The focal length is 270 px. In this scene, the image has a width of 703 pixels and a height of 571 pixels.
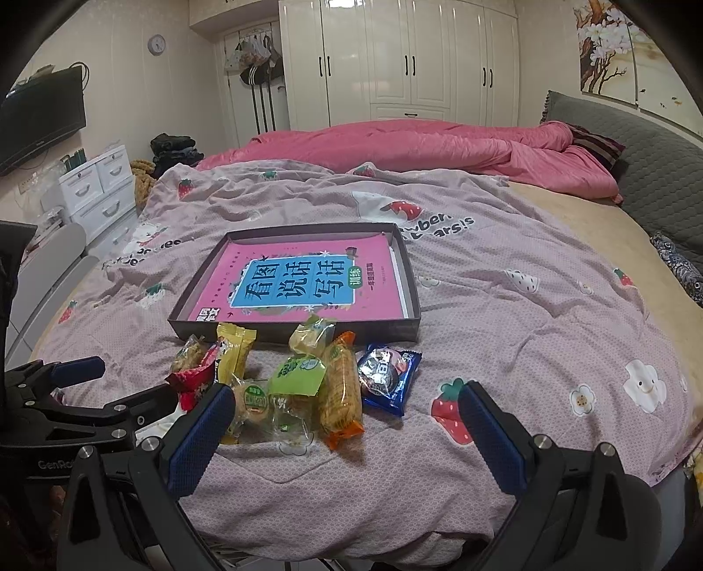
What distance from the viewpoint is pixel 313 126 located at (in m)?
2.22

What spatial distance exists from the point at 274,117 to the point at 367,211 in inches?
121.89

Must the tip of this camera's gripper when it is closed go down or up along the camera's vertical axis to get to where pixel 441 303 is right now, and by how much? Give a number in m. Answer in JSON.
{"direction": "up", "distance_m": 0.041}

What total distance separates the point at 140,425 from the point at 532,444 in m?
0.17

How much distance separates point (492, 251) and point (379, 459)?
350 mm

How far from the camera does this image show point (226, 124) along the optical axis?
2.58 m

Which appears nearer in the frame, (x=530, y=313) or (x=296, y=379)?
(x=296, y=379)

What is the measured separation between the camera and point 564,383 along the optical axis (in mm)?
209

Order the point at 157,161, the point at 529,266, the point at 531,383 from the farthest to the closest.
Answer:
the point at 157,161 > the point at 529,266 > the point at 531,383

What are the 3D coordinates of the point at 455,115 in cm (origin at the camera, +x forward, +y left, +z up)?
(202.8, -106.9, 191.2)

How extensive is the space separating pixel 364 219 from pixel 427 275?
0.649 feet

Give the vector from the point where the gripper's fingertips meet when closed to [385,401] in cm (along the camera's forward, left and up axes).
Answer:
(9.2, -3.1, -4.5)

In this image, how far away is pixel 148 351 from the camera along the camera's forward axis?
279 millimetres

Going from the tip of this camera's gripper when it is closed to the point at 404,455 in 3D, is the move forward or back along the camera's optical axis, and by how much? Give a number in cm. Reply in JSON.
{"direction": "forward", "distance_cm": 5.8}

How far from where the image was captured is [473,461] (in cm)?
17.8

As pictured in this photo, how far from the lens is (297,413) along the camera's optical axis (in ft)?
0.68

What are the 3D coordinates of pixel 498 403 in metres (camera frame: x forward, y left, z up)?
(0.208, -0.137, -0.088)

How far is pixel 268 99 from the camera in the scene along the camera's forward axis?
94.86 inches

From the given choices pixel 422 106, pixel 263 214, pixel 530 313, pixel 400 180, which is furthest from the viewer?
pixel 422 106

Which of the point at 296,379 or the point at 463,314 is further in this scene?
the point at 463,314

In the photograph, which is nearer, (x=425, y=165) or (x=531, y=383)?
(x=531, y=383)

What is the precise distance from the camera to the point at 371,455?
19.6cm

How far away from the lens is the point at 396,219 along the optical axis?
48.6 centimetres

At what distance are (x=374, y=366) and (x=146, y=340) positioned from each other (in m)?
0.30

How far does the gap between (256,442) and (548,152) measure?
1505 millimetres

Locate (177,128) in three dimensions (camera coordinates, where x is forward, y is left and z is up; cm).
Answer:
(174.4, 162.3, 170.0)

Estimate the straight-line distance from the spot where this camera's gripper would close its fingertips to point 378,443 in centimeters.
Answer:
11.0
